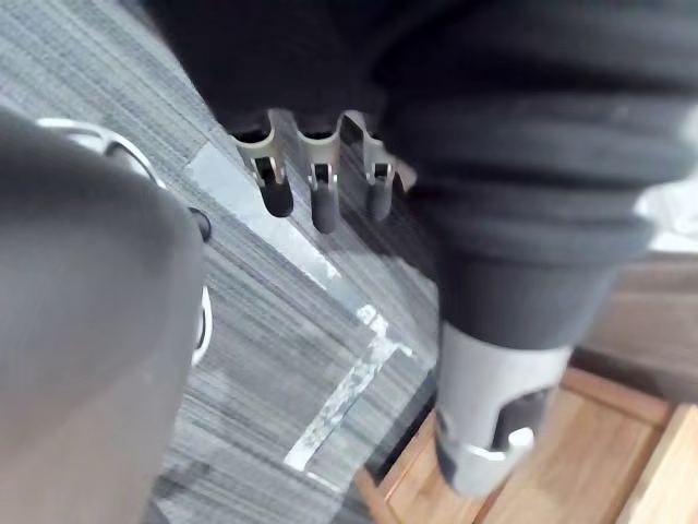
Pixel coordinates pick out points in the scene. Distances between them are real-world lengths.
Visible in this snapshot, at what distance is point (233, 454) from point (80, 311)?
0.595 metres

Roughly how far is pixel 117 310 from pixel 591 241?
18.6cm

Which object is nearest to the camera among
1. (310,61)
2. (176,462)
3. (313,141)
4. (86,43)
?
(310,61)

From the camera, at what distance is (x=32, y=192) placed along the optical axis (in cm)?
13.1

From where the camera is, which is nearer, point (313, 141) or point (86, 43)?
point (313, 141)

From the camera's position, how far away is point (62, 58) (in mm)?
437

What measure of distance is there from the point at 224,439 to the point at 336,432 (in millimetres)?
224

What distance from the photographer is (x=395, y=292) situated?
0.711 meters

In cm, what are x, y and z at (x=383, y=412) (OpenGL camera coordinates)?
(5.1, -31.3, -74.4)

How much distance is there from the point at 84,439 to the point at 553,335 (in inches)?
7.53

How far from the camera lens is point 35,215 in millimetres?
128

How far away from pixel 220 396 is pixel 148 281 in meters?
0.495

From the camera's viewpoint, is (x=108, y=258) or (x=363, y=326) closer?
(x=108, y=258)

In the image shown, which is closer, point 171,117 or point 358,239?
point 171,117

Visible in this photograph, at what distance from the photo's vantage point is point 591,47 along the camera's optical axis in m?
0.043

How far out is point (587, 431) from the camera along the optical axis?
0.466 metres

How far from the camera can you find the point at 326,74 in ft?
0.236

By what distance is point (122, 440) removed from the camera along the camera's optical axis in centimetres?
16.8

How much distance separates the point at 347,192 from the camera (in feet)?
2.078

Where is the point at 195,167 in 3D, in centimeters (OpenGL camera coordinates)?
(-25.7, 16.3, -51.8)

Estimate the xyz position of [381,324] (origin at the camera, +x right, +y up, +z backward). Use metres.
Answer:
(0.045, -0.113, -0.710)

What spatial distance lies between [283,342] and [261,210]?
24.9 cm

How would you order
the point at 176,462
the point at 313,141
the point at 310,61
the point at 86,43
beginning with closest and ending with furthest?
the point at 310,61, the point at 313,141, the point at 86,43, the point at 176,462
